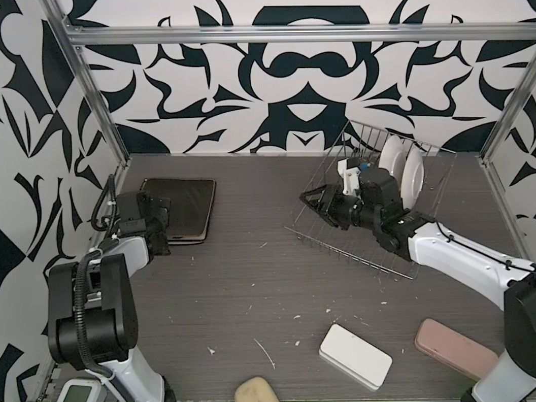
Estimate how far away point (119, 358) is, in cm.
50.4
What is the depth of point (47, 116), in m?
0.913
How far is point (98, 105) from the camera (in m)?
1.113
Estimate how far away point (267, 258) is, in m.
1.012
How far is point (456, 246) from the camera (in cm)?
57.3
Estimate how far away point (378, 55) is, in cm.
103.2
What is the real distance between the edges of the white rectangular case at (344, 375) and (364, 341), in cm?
7.9
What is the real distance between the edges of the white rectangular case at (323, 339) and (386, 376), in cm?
14.2
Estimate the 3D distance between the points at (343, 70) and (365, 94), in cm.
10.8
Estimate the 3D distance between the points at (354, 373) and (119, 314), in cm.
50.2
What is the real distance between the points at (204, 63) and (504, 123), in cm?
91.0
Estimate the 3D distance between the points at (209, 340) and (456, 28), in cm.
97.3
